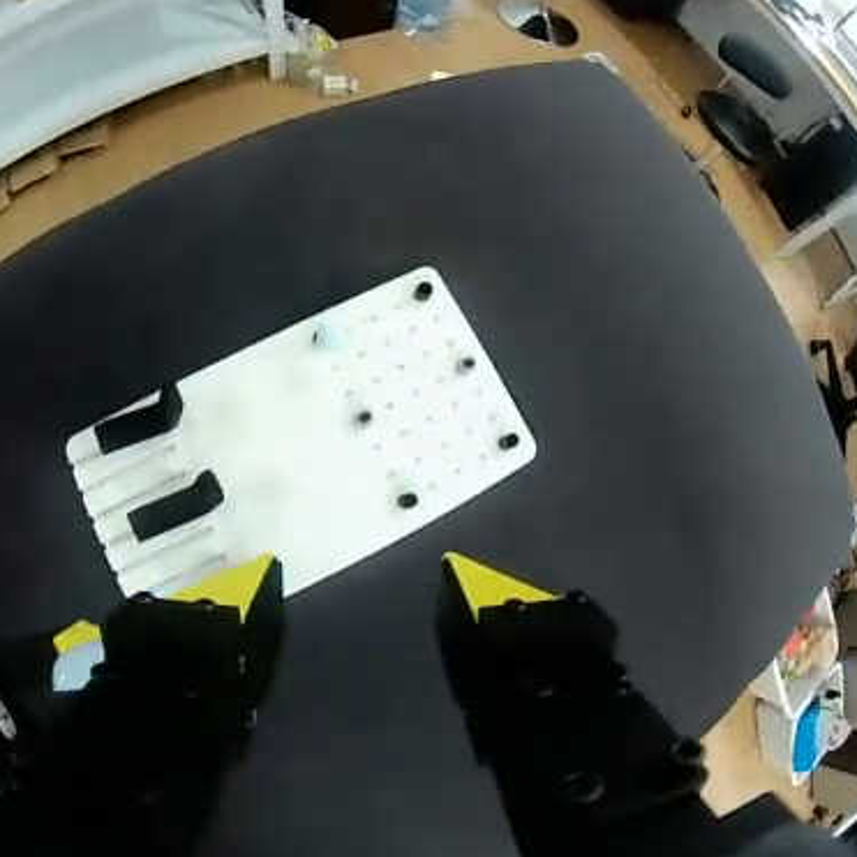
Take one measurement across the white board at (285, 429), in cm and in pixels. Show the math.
Physical span: about 15.8 cm
Endpoints: (245, 349), (351, 562)
Apparent span = sqrt((351 - 245)^2 + (562 - 349)^2) = 238 px
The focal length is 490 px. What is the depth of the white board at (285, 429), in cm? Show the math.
Depth = focal length * physical span / apparent span = 490 * 15.8 / 238 = 32.5 cm
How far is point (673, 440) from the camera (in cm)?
34.8
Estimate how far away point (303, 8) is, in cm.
122.6
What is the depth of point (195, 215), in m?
0.352
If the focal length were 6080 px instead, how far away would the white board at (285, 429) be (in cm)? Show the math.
Depth = focal length * physical span / apparent span = 6080 * 15.8 / 238 = 403.6 cm
